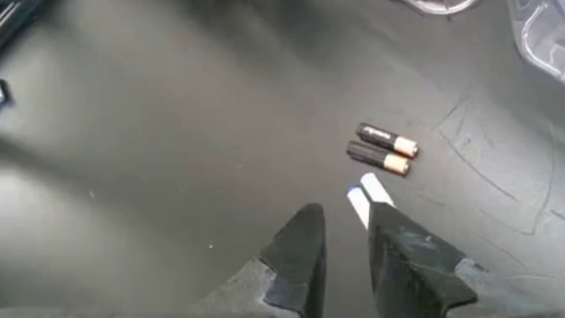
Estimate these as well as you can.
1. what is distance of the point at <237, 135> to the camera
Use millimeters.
about 355 millimetres
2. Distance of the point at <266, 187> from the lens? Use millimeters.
about 328 millimetres
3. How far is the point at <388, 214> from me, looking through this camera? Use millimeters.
about 96 millimetres
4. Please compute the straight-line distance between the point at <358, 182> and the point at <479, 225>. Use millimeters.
about 81 millimetres
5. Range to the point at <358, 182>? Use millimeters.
about 297 millimetres
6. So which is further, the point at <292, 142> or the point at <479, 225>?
the point at <292, 142>
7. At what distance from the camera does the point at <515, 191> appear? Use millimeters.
about 253 millimetres
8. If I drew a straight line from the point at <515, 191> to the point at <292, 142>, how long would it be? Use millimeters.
about 155 millimetres
